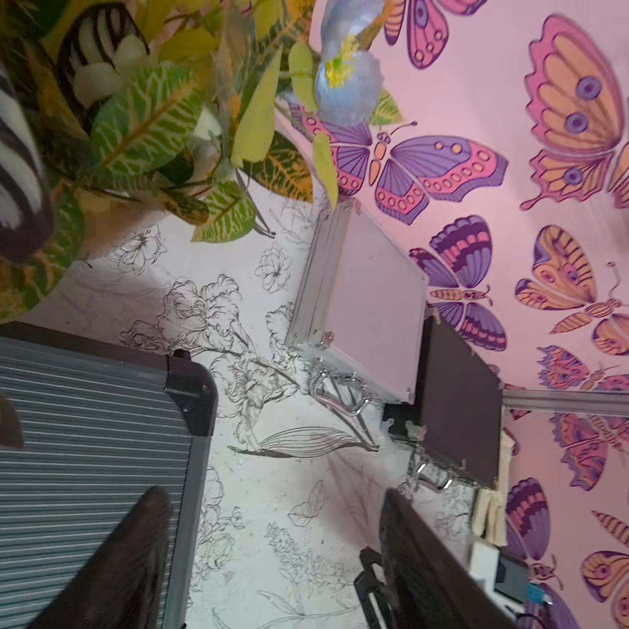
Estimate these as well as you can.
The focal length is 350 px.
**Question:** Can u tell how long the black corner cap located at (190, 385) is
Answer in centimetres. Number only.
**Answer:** 6.0

